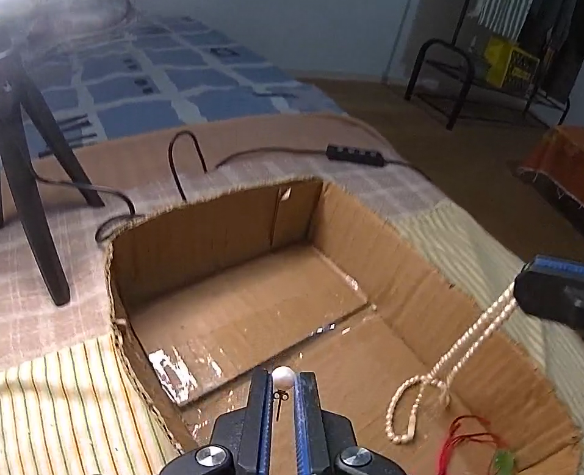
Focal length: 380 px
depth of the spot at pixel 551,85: 185.0 centimetres
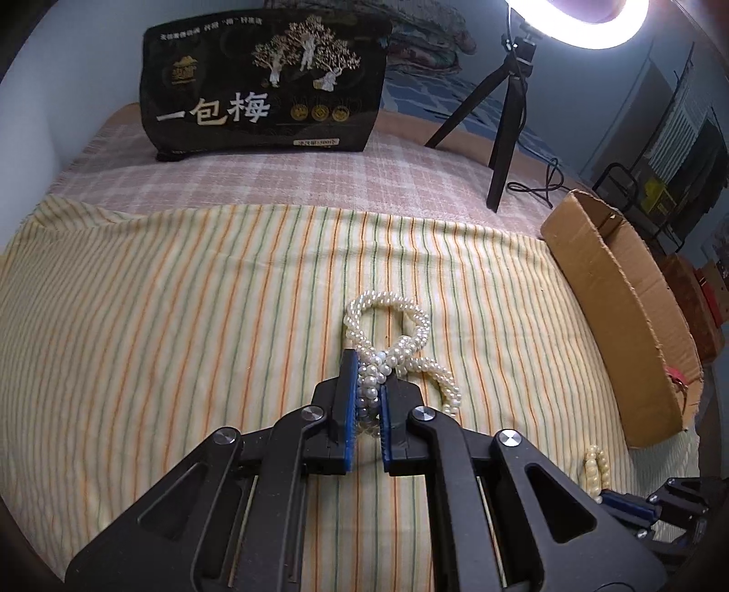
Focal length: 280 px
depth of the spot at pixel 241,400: 11.7 centimetres
